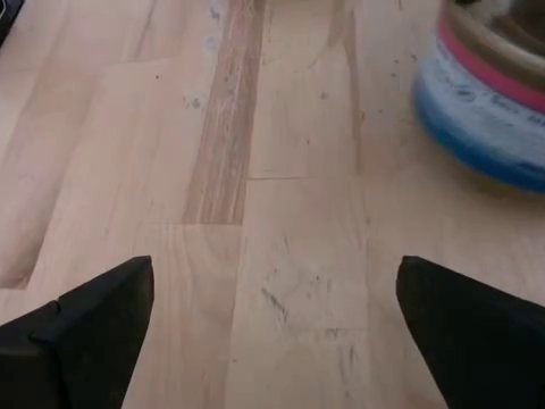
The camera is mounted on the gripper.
[request] distance from fingertips to the salmon can, in m?
[reply] 0.09
